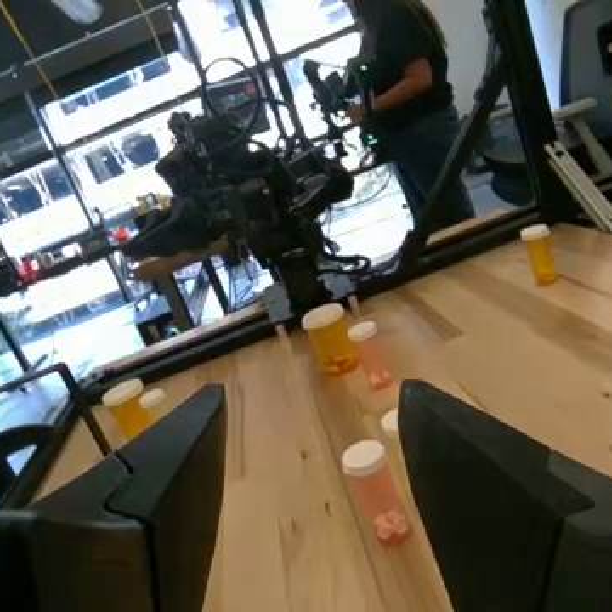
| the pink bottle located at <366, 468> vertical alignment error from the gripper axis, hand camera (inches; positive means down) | 6 |
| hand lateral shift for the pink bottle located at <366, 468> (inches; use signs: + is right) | 2 |
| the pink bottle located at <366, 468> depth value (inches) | 13 |
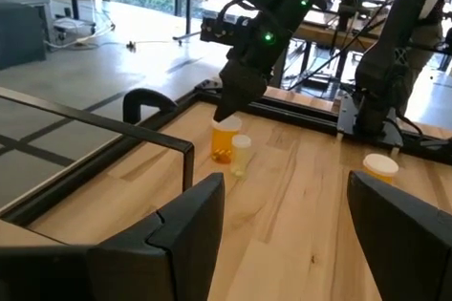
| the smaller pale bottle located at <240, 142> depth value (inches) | 17 |
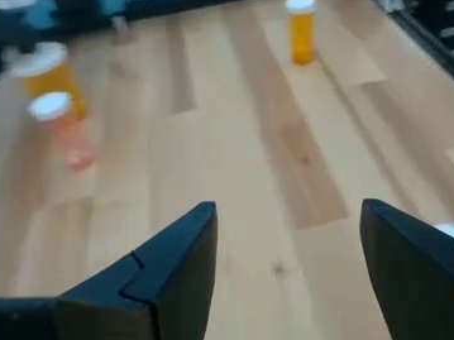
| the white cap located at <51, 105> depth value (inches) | 12 |
